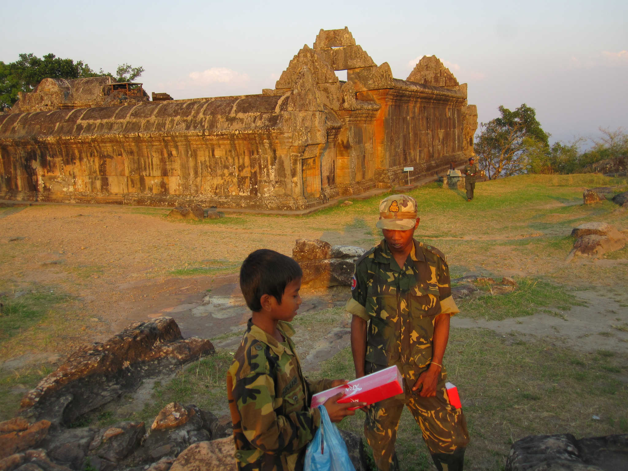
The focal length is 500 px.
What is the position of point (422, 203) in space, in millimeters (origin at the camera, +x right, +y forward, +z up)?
(2890, 13398, 860)

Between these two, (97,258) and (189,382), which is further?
(97,258)

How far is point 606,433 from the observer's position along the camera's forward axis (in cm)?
296

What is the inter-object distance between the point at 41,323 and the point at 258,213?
22.4 feet

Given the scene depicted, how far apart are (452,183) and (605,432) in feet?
47.4

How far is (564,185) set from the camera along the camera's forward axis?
16859 millimetres

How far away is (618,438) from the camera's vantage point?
2.30 metres

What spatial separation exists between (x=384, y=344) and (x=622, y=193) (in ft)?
39.1

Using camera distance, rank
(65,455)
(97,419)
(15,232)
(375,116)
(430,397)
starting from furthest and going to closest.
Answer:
(375,116), (15,232), (97,419), (65,455), (430,397)

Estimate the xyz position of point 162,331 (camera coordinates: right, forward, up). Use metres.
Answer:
(-1.28, 4.24, -0.81)

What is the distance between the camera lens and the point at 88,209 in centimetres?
1297

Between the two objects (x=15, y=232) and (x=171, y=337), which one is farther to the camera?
(x=15, y=232)

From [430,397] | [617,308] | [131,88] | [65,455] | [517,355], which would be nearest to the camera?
[430,397]

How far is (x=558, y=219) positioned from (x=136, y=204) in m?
10.2

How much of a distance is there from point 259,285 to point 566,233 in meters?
8.70

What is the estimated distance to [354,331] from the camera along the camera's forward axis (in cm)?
251

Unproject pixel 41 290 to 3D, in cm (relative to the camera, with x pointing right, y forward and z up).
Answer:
(-344, 636, -69)

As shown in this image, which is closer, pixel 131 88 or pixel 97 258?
pixel 97 258

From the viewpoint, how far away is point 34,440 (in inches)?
113

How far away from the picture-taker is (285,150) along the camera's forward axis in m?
11.7

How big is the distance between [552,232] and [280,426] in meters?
8.86

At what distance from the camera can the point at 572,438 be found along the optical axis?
7.80 ft

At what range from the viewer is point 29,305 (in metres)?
5.69
